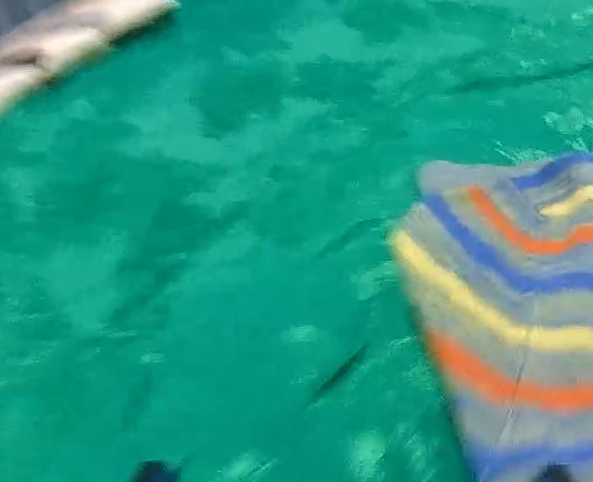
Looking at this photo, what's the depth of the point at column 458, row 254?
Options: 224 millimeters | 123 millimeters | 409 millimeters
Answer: 224 millimeters
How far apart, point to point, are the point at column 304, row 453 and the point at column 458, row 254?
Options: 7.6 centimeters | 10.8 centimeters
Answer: 10.8 centimeters
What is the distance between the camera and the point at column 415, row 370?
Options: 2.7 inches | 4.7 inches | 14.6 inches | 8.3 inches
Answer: 8.3 inches
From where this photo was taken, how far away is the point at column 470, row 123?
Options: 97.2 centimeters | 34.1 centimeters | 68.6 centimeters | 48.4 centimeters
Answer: 34.1 centimeters
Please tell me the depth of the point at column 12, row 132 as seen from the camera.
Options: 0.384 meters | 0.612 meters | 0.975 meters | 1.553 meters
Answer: 0.612 meters
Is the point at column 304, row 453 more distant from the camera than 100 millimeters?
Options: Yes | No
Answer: Yes
